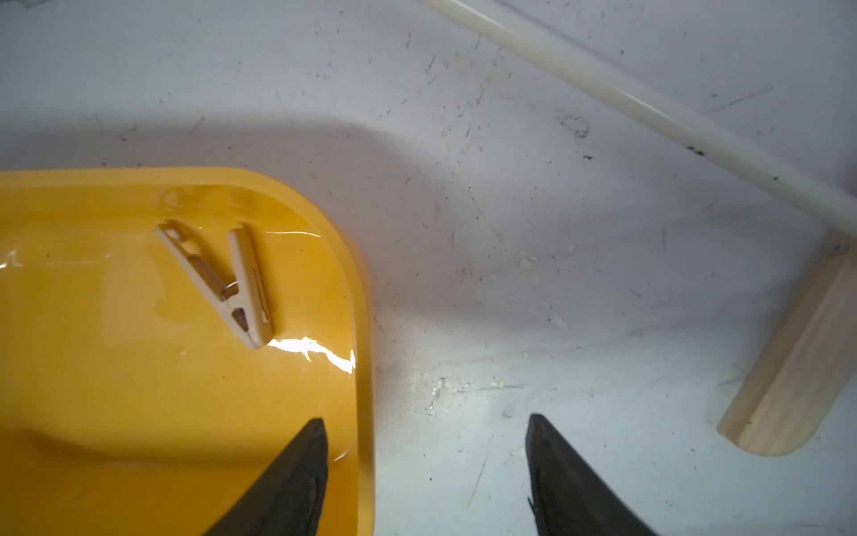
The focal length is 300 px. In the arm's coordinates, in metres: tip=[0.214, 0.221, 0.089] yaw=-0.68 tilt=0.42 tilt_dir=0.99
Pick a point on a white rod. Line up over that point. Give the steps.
White rod: pixel (519, 34)
Going straight down, the gripper lands at: (430, 353)
Offset right in the image ≈ 0.044 m
Offset up in the image ≈ 0.157 m
Image right, in the arm's axes = (cos(yaw), sin(yaw)) = (cos(-0.68), sin(-0.68)) = (0.778, -0.629)
Image up, in the arm's axes = (-sin(yaw), cos(yaw)) = (0.629, 0.778)
Move = offset right × image right + offset up × image up = 0.044 × (0.778, -0.629) + 0.157 × (0.629, 0.778) = (0.133, 0.094) m
Target = tip + move = (0.214, 0.221) + (0.133, 0.094) = (0.347, 0.315) m
Distance to move = √(0.133² + 0.094²) = 0.163 m
Lined up to begin with (within 0.02 m)? 0.163 ≥ 0.02, so no
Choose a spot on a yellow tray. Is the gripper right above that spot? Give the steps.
Yellow tray: pixel (150, 416)
Going straight down, the gripper lands at: (430, 353)
Offset right in the image ≈ -0.163 m
Offset up in the image ≈ -0.039 m
Image right, in the arm's axes = (cos(yaw), sin(yaw)) = (cos(-0.68), sin(-0.68)) = (0.778, -0.629)
Image up, in the arm's axes = (-sin(yaw), cos(yaw)) = (0.629, 0.778)
Move = offset right × image right + offset up × image up = -0.163 × (0.778, -0.629) + (-0.039) × (0.629, 0.778) = (-0.151, 0.072) m
Target = tip + move = (0.214, 0.221) + (-0.151, 0.072) = (0.063, 0.293) m
Distance to move = √((-0.151)² + 0.072²) = 0.167 m
Lined up (within 0.02 m)? 0.167 ≥ 0.02, so no
